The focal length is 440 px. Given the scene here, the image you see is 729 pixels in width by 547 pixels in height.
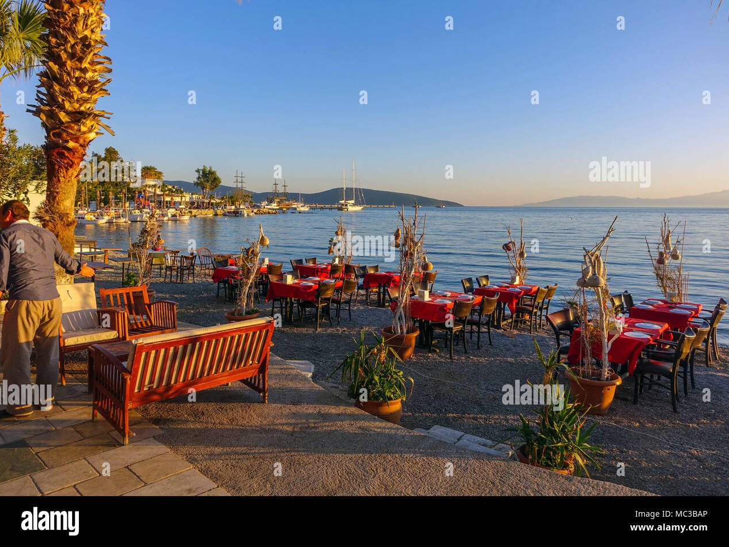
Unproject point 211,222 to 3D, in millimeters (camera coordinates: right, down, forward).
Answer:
(-27465, -9080, 78484)

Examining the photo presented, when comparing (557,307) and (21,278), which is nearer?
(21,278)

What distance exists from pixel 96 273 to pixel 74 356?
499 inches

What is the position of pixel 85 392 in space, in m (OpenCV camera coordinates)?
(-2.78, 1.18, 4.36)

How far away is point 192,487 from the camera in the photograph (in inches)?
110

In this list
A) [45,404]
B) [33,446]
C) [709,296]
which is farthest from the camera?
[709,296]

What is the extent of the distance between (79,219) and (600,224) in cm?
7927

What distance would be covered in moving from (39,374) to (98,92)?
460 centimetres

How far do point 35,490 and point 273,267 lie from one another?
9.46 m

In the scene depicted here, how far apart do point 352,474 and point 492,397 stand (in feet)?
10.9

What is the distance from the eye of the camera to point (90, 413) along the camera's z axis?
3.88 meters

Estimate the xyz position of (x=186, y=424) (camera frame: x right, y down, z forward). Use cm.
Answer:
(-153, 130, 377)

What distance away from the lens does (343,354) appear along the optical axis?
7.50m

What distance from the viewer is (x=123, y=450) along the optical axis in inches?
127

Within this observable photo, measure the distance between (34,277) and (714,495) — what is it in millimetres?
6121

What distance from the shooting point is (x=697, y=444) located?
15.5 ft

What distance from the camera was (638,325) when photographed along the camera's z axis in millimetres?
6686

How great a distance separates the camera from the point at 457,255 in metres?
33.4

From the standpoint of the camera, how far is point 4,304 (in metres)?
6.79

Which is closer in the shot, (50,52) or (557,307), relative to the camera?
(50,52)

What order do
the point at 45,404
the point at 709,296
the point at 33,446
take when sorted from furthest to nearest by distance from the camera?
the point at 709,296, the point at 45,404, the point at 33,446

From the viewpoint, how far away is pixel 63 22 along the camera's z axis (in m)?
6.24

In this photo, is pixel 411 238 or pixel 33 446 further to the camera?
pixel 411 238
